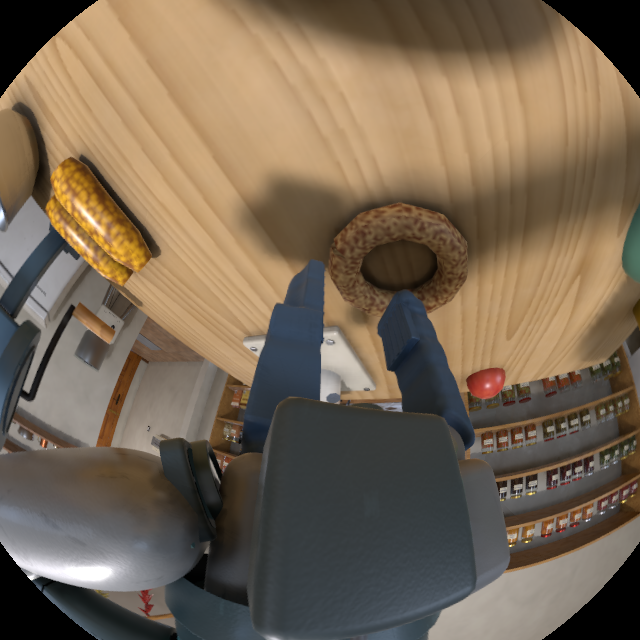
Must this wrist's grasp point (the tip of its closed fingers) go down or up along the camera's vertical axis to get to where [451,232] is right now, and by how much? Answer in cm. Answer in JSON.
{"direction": "up", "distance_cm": 3.4}

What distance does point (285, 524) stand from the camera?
1.8cm

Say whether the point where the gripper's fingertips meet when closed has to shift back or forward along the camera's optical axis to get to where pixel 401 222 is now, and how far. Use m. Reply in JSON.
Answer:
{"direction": "back", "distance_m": 0.020}

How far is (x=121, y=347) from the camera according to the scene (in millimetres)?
1690

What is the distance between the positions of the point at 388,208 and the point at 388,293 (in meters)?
0.086

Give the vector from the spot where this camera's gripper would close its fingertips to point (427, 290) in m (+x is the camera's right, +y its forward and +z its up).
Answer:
(0.091, 0.034, 0.002)

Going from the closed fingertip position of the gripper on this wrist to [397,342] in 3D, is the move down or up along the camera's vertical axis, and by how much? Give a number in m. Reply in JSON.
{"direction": "down", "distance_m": 0.035}

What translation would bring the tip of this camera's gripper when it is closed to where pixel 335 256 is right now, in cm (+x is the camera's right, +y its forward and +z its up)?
(1.2, 1.4, 2.2)

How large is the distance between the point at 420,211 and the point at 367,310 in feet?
0.323

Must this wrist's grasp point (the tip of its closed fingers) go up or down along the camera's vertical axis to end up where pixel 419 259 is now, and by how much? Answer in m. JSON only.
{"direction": "up", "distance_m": 0.027}

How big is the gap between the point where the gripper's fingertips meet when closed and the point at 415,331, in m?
0.067

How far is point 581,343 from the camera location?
21.3cm

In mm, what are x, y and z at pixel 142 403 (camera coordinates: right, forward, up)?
(-3221, 3217, -1515)

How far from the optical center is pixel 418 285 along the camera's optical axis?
20.1 cm

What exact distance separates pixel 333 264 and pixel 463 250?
0.313 feet

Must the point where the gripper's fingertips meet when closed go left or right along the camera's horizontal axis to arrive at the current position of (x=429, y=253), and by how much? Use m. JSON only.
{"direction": "right", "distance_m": 0.089}

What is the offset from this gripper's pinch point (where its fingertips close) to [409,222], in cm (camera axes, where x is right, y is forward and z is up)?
(5.6, -2.1, 3.7)

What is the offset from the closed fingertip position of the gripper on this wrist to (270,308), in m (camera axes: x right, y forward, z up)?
(-0.056, 0.117, -0.009)

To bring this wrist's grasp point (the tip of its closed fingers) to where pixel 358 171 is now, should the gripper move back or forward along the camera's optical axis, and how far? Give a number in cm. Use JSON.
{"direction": "back", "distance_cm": 2.1}

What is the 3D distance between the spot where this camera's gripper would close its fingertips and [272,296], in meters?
0.111
